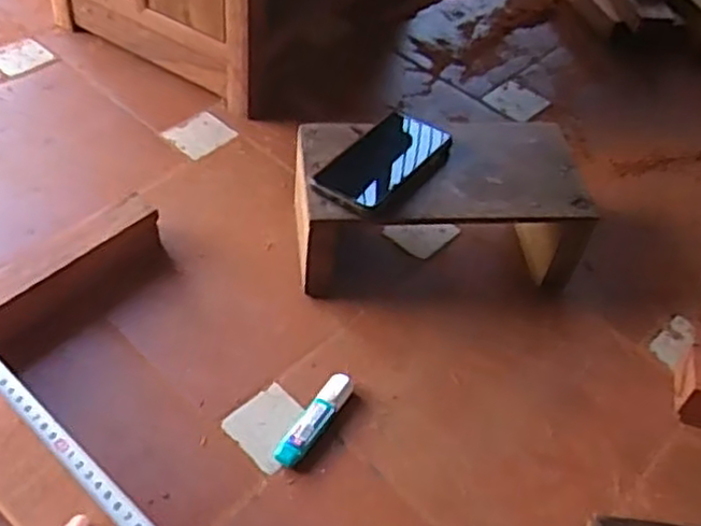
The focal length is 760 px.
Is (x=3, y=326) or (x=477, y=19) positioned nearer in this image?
(x=3, y=326)

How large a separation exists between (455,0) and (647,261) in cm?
58.5

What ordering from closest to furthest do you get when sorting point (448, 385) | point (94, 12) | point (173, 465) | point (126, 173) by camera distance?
point (173, 465) → point (448, 385) → point (126, 173) → point (94, 12)

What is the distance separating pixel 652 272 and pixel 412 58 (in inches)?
18.92

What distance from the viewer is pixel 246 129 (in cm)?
98.7

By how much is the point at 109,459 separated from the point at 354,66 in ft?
2.16

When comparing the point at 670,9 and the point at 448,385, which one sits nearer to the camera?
the point at 448,385

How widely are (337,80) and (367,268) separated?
0.34m

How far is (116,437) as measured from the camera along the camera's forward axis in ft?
2.18

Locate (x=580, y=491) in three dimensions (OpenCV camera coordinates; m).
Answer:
(0.201, 0.201, 0.679)

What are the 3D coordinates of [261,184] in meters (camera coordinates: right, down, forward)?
(-0.109, -0.096, 0.923)

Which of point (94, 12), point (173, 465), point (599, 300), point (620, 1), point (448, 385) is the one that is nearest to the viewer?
point (173, 465)

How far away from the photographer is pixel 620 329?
810mm

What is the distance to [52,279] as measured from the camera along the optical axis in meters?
0.73

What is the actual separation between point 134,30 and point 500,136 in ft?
1.71

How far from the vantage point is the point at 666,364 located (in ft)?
2.59

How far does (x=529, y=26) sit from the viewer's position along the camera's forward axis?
46.84 inches

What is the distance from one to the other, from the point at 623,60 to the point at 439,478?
759 millimetres

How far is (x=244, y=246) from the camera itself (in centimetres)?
84.7

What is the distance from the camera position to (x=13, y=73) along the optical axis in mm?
1029

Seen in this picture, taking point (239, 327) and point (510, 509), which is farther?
point (239, 327)

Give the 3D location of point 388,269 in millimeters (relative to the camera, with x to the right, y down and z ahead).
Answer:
(42, 7, 846)

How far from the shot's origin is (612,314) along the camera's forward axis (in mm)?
821
